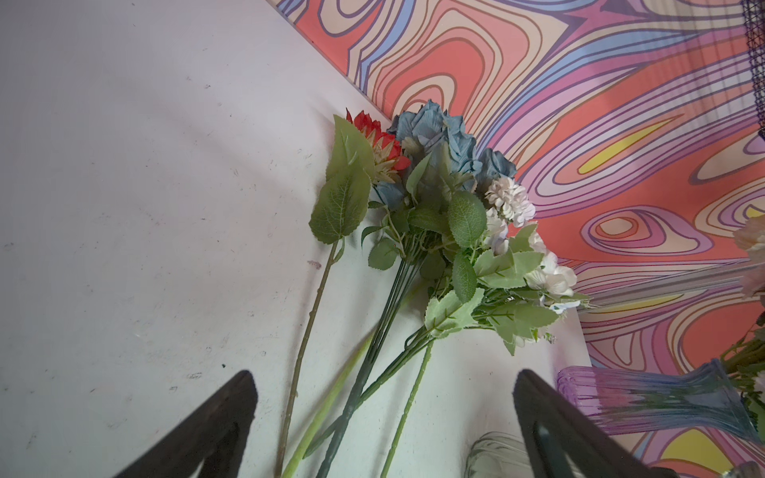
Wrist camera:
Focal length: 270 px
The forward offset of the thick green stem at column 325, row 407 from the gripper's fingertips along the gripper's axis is 7 centimeters.
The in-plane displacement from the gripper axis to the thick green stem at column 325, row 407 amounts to 5 centimeters to the left and 12 centimeters down.
